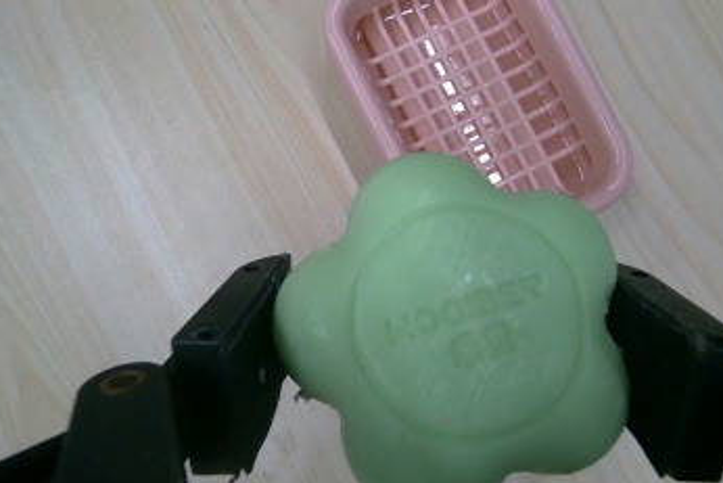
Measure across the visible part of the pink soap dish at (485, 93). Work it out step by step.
Real size ≈ 9.3 cm
Edges: (362, 105), (607, 105)
Size in pixels = 607 − 362 = 245 px
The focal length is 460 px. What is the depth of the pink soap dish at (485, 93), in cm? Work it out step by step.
Distance from the camera = focal length × real size / size in pixels = 460 × 9.3 / 245 = 17.5 cm
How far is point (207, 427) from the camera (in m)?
0.068
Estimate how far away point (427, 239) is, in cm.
6.9
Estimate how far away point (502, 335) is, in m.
0.068
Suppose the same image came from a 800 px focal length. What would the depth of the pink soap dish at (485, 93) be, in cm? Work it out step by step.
Distance from the camera = focal length × real size / size in pixels = 800 × 9.3 / 245 = 30.4 cm
